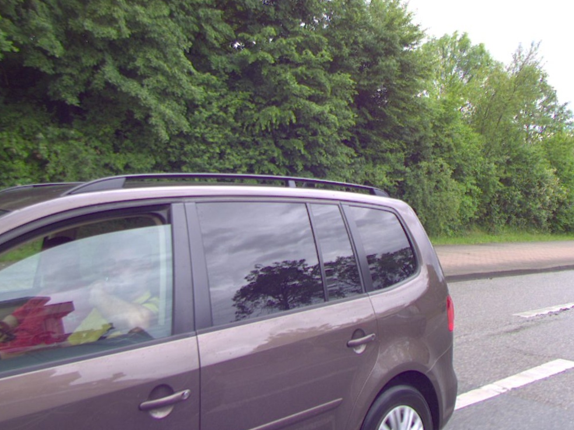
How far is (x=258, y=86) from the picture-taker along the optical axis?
58.1 feet

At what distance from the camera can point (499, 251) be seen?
1816 centimetres

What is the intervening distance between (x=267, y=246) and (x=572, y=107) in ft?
135

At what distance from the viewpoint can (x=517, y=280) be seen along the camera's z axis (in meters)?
12.4

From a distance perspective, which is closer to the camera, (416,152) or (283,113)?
(283,113)

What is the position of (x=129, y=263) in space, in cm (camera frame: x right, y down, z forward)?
(-83, 24, 305)

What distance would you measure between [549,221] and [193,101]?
67.9 ft

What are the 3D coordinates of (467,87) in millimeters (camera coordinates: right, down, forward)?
(8499, -5790, 27165)

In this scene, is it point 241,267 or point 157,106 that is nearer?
point 241,267

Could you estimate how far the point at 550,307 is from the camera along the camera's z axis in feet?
29.7

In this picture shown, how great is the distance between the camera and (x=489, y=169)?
1007 inches

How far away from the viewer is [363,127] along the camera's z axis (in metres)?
21.2

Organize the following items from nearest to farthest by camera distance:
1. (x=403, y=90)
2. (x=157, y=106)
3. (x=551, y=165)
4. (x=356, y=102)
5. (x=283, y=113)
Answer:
1. (x=157, y=106)
2. (x=283, y=113)
3. (x=356, y=102)
4. (x=403, y=90)
5. (x=551, y=165)

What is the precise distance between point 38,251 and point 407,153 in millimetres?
21815

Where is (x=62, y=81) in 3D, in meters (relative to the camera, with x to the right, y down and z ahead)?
(-5.58, -3.20, 14.34)

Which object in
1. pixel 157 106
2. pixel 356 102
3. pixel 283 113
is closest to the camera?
pixel 157 106

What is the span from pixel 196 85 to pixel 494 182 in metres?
15.1

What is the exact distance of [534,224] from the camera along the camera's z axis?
28801mm

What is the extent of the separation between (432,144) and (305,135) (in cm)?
807

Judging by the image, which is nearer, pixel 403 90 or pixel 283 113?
pixel 283 113

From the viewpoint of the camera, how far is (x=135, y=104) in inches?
589

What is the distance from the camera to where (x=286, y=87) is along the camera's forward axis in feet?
57.3

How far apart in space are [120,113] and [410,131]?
1192 cm
